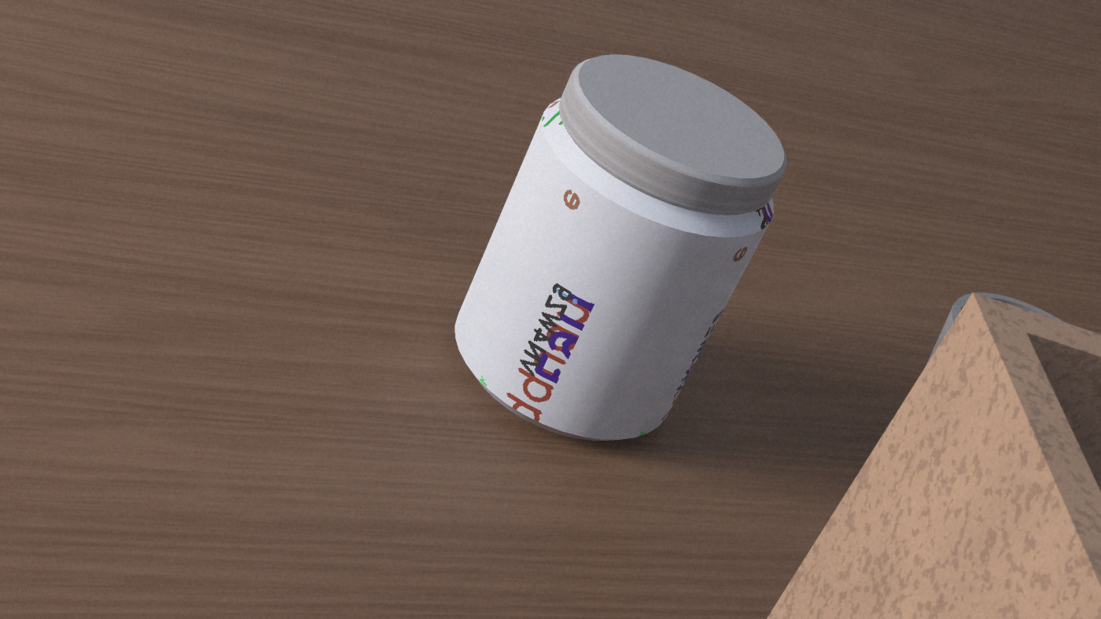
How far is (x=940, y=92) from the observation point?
3.369 feet

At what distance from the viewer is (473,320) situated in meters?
0.577

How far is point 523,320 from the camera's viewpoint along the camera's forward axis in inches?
21.82

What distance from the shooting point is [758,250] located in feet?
2.468

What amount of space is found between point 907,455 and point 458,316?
0.338 metres

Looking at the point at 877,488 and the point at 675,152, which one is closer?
the point at 877,488

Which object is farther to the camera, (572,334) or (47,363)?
(572,334)

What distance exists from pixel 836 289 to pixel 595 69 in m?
0.242

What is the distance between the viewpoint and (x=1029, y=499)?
23.3 cm

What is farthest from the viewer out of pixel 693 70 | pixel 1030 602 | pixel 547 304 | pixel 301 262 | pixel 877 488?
pixel 693 70

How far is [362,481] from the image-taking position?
0.516 metres

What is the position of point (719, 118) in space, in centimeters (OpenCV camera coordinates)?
(5.9, -6.6, 55.6)

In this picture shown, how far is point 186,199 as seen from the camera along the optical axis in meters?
0.609

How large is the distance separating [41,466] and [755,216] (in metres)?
0.243

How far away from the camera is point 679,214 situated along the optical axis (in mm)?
523

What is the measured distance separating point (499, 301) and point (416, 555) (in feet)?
0.344

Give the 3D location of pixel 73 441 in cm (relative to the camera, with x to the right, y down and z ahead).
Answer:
(-14.3, 4.0, 48.2)
